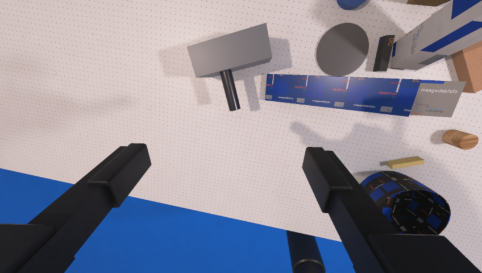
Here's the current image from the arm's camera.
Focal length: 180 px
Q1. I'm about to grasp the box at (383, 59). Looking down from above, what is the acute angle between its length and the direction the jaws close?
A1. 89 deg

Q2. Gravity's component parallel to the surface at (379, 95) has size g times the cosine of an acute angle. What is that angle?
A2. 65 deg

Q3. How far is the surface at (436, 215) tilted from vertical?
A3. 1 deg

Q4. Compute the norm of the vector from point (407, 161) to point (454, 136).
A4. 9 centimeters

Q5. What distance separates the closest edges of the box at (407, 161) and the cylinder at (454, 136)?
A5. 5 centimeters

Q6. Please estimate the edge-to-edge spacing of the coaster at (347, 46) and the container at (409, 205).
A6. 23 centimeters

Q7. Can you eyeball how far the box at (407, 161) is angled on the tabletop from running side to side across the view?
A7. 15 deg

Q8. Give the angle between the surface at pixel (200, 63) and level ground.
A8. 0 deg

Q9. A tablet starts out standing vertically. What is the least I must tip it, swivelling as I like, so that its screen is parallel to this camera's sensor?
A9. 71 deg

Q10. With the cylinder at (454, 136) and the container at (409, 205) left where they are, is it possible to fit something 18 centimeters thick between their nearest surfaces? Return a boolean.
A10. false

